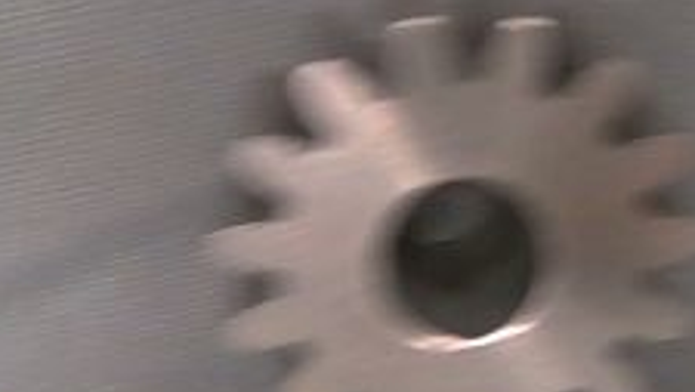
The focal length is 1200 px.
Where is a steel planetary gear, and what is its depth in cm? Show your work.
Position in the image: (461, 245)
Edge pixels: (253, 277), (659, 209)
Span in the image = sqrt((659 - 253)^2 + (277 - 209)^2) = 412 px
True span ≈ 3.4 cm
Depth = focal length * true span / span in the image = 1200 * 3.4 / 412 = 9.9 cm
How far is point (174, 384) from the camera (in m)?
0.13
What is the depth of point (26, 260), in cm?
12.2
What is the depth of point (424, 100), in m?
0.09
